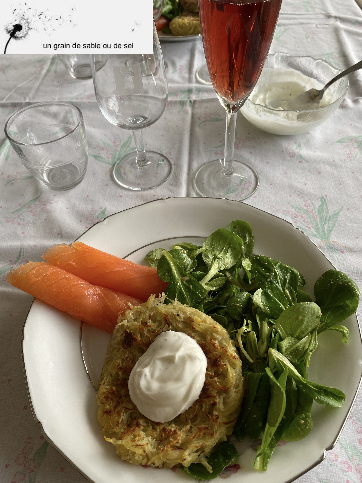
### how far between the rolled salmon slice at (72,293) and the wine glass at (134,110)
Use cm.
16.5 cm

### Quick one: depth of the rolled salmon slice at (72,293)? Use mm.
336 mm

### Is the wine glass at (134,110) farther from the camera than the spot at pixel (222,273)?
yes

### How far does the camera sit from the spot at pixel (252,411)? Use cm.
28.5 cm

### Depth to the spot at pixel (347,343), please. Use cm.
30.4 cm

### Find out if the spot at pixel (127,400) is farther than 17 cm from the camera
yes

